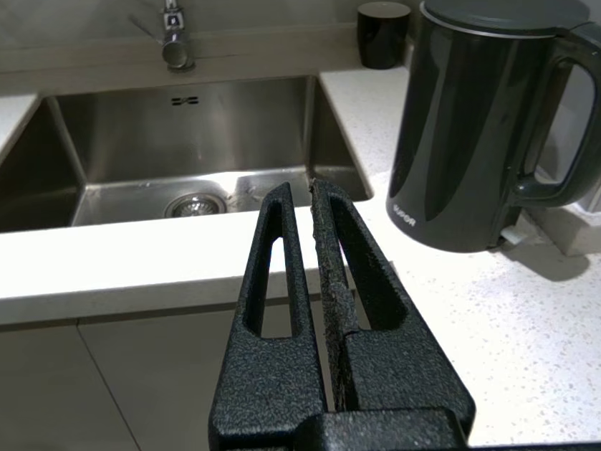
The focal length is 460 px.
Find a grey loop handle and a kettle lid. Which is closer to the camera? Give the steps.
Grey loop handle: pixel (589, 46), depth ≈ 33.2 cm
Kettle lid: pixel (485, 7), depth ≈ 38.2 cm
Comparison: 33.2 < 38.2
Answer: grey loop handle
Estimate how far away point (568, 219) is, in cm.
46.4
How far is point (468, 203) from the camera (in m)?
0.443
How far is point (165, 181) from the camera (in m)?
0.960
